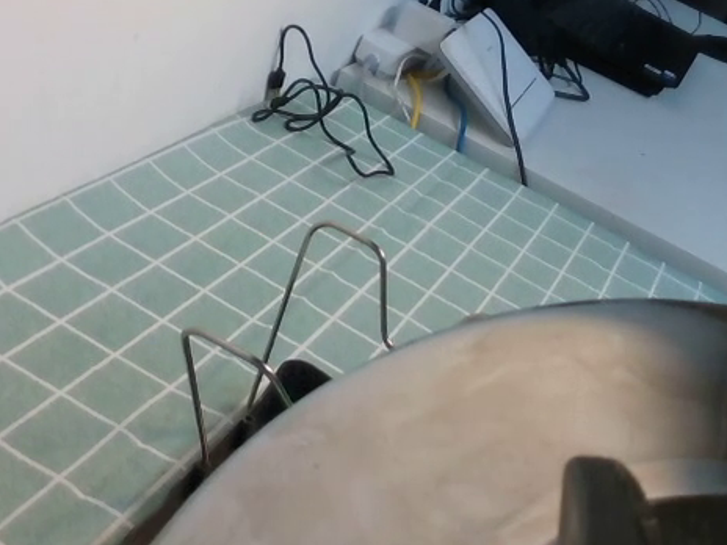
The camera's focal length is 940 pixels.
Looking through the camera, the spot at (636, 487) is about 10.1 cm away.
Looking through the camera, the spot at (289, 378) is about 60.9 cm away.
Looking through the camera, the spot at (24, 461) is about 53.1 cm away.
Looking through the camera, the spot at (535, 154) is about 103.5 cm away.
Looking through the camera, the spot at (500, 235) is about 93.5 cm away.
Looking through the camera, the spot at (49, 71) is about 61.3 cm away.
